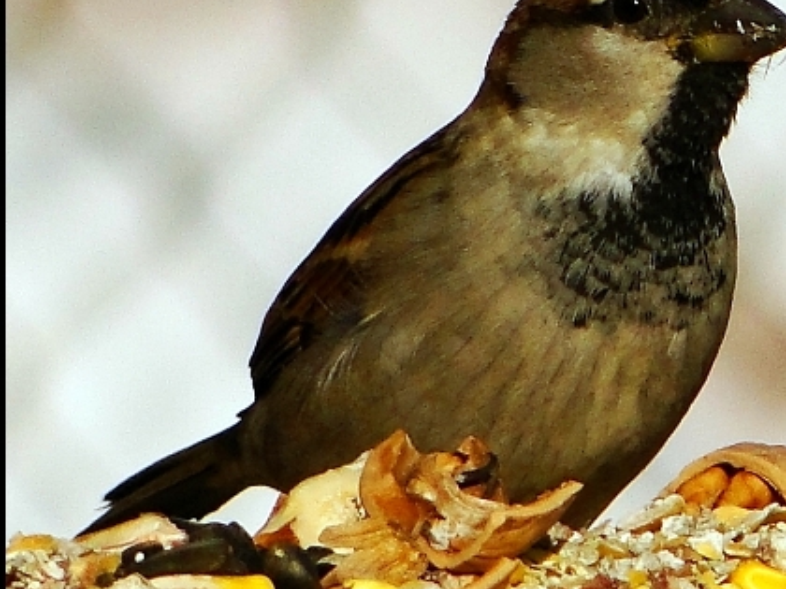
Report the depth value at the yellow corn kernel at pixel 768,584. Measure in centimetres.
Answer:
39
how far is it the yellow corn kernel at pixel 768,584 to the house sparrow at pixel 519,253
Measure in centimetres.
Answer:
9
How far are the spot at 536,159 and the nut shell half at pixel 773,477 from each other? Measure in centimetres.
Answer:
7
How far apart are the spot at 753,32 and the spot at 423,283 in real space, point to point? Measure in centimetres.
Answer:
7
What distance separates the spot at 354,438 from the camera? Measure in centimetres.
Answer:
47
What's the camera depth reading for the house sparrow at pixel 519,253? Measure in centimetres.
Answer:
46
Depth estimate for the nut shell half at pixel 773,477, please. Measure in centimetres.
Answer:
42
